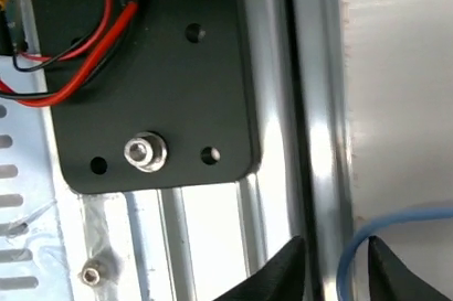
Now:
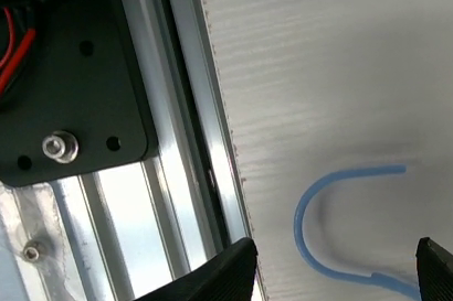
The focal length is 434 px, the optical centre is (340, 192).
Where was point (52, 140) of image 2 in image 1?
[137, 143]
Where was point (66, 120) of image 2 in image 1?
[157, 120]
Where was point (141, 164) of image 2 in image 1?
[237, 185]
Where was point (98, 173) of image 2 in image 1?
[183, 189]
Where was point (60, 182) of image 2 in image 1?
[136, 194]
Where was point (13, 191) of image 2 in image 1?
[80, 197]
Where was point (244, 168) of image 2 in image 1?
[363, 204]
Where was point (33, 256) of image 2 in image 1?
[93, 279]
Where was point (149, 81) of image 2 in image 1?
[261, 81]
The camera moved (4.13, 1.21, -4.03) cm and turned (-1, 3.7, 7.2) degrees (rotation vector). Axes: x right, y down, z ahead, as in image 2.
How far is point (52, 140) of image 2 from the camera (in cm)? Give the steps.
Match in image 1: (137, 143)
Lens distortion: too large to triangulate
Depth by eye ≈ 17.8 cm
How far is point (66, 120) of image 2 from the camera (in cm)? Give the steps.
Match in image 1: (157, 120)
Lens distortion: small
Corrected for the turn = (157, 120) rotated by (1, -3.7, -7.2) degrees = (114, 136)
Parallax in x = 114 - 66 = 48 px
Pixels from centre = 114 - 340 = -226 px
Depth = (focal length * move right - pixels from centre * move ahead) / parallax = (434 * 4.13 - (-226) * (-4.03)) / 48 = (1792.42 - 910.78) / 48 = 881.64 / 48 = 18.4 cm
